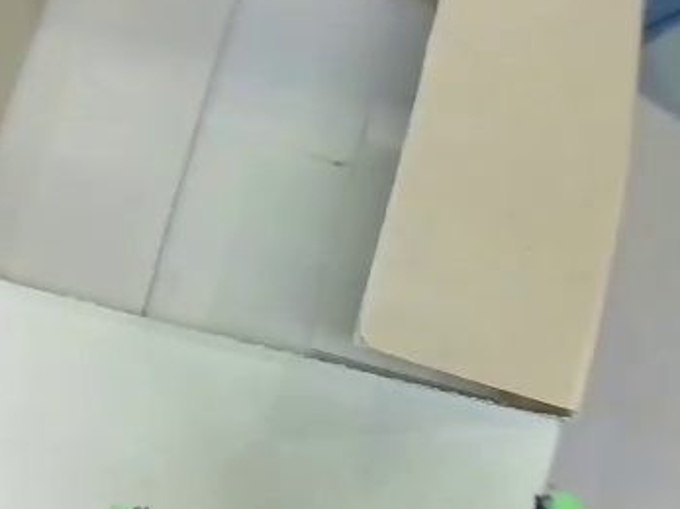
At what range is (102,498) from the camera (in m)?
0.296

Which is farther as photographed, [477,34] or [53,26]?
[53,26]

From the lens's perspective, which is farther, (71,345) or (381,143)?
(381,143)

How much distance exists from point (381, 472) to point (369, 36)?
10.90 inches

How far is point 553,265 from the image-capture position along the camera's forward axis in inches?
12.47

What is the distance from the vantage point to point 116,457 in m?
0.299

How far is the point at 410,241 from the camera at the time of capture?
0.948 ft

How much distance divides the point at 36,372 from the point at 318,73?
25.1cm

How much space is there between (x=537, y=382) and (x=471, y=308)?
5.1 cm

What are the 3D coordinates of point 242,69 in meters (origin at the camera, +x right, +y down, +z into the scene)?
(-0.061, -0.117, 0.434)

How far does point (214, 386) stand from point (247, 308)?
107 mm

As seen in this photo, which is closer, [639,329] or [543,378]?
[543,378]

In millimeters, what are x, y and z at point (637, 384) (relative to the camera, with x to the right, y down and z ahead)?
(197, 82, 433)

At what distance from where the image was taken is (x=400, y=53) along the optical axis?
0.447 meters

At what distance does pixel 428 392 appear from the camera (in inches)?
12.34

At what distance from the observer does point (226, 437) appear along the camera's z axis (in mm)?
305

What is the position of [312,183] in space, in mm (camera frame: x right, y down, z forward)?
(-16, -43, 427)

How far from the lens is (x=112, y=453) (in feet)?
0.982

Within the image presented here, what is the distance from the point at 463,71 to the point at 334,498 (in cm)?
19.8

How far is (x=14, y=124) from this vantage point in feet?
1.350

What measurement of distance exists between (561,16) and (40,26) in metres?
0.321
